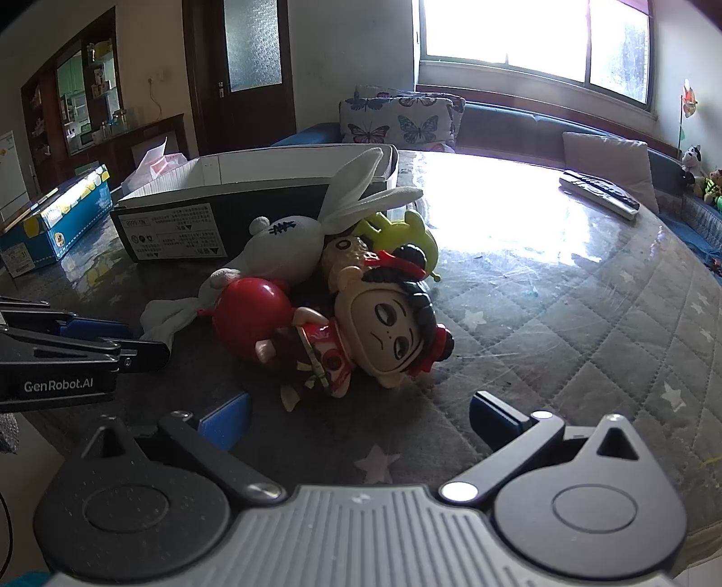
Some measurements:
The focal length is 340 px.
which of the spot at pixel (x=142, y=398) and the spot at pixel (x=120, y=349) does the camera see from farther away spot at pixel (x=142, y=398)
What depth does the camera see the spot at pixel (x=210, y=476) at, in mm? A rough figure will do. Leave out the unit. 60
In this image, is the spot at pixel (x=579, y=70) over 950mm away from the camera? Write 1 for yes and 0 for no. 1
